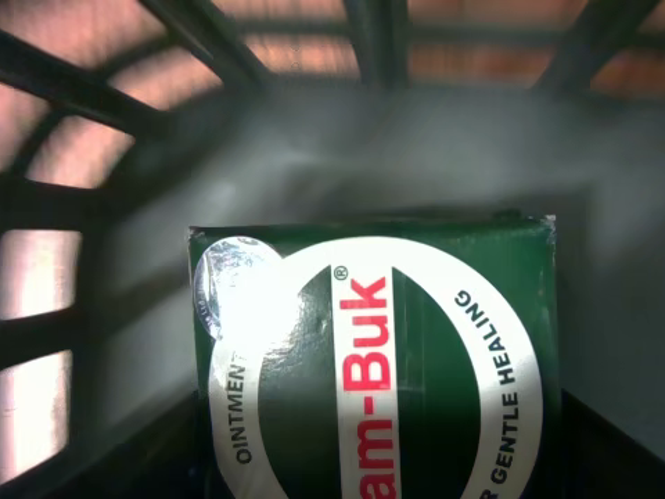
The real-world distance between the dark green box at (374, 368) and the point at (489, 100) is approximately 6.6 cm.
Along the camera's viewing axis, the dark green box at (374, 368) is 6.9 cm out.
The real-world distance between the point at (64, 223) and the point at (76, 305) is approximately 2.0 cm.
The camera sees the point at (150, 337) at a depth of 12.0 cm.
Going straight from the point at (258, 452) to the point at (150, 337) covers 6.1 cm.
The camera is separated from the point at (258, 452) by 7.1 cm.
